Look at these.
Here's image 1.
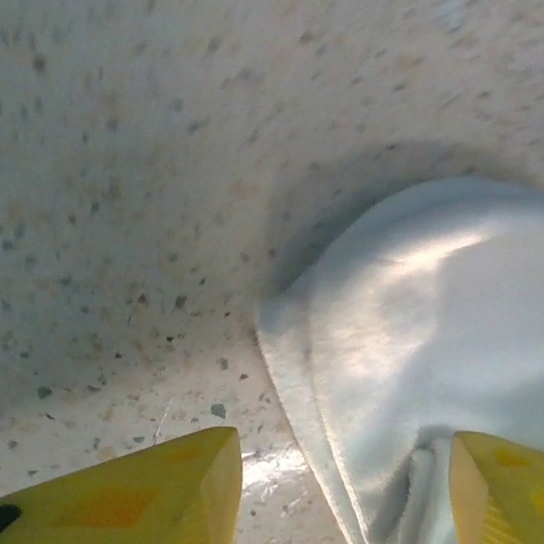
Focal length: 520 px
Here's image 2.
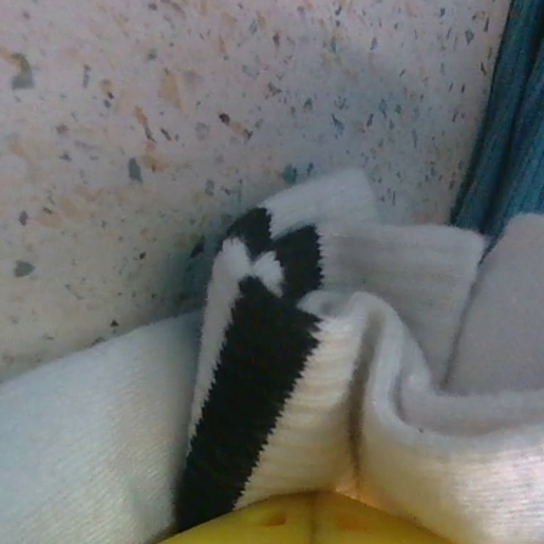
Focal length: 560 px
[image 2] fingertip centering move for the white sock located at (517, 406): 2 cm right and 4 cm up
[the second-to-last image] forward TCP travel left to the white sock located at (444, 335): 5 cm
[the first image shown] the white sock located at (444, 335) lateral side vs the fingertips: right
